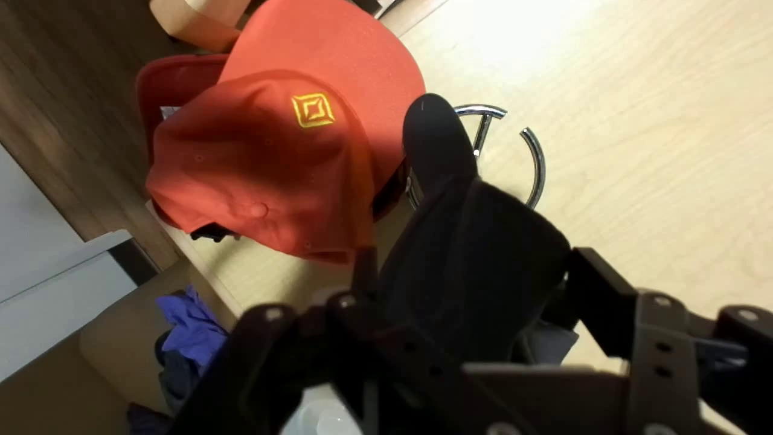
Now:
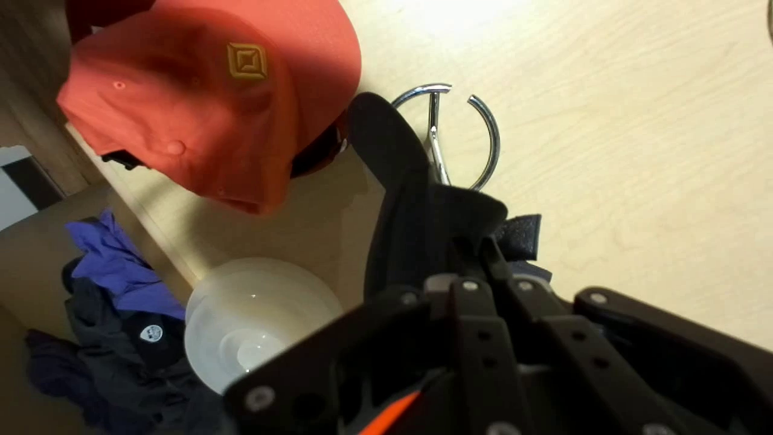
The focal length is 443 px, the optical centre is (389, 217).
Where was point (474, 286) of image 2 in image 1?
on the gripper
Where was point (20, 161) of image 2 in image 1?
[123, 243]
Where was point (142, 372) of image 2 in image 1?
out of view
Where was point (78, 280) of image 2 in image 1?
[168, 353]
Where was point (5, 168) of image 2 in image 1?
[110, 251]
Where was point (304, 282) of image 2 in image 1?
hidden
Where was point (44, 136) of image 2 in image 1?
[142, 218]
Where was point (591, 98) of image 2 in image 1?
[688, 106]
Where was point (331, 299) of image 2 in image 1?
hidden
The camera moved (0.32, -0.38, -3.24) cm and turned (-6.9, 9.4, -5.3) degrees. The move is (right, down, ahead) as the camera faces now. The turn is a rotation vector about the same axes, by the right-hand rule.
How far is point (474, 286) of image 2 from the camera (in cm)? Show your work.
Same point in image 1: it moves with the camera, so can't triangulate
Depth by eye: about 12.7 cm
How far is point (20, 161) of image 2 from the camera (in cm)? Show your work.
Same point in image 1: (123, 243)
Lens distortion: small
Corrected for the turn = (123, 243) rotated by (6.9, -9.4, 5.3) degrees = (12, 158)
Parallax in x = 12 - 20 = -8 px, too small to triangulate
Depth by eye: about 126.2 cm
